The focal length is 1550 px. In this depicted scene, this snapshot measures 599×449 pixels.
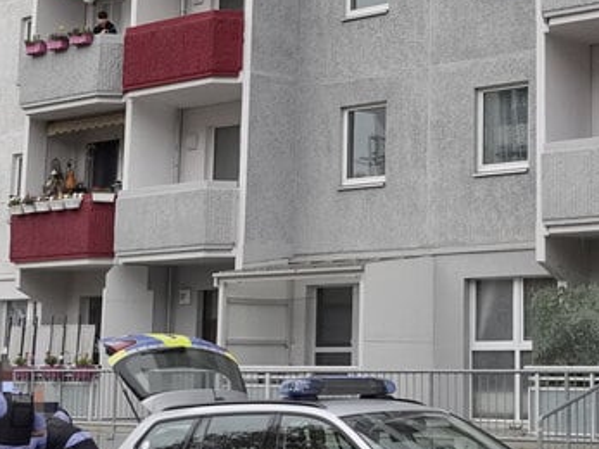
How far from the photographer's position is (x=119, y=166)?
2956 centimetres

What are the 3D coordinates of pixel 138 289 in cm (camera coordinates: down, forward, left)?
(111, 2732, 277)

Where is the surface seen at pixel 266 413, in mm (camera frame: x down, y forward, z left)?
(1537, 12824, 261)

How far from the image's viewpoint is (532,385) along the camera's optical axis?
18692mm

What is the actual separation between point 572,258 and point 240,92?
7.09 meters

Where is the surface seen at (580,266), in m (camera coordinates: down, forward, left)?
(0.59, 21.26, -3.88)

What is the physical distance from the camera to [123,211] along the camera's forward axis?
26.5m

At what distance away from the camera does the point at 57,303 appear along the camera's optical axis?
2945 cm

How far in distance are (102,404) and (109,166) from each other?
285 inches

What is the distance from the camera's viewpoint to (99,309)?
29.5m

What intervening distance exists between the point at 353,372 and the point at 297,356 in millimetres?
4541

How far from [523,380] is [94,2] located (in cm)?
1396

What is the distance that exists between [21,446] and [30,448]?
0.10 meters

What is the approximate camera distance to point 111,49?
90.5 ft

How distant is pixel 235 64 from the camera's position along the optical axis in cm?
2540

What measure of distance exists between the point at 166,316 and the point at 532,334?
8653mm

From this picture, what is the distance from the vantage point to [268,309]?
24560 mm

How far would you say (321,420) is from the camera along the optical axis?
12.3 metres
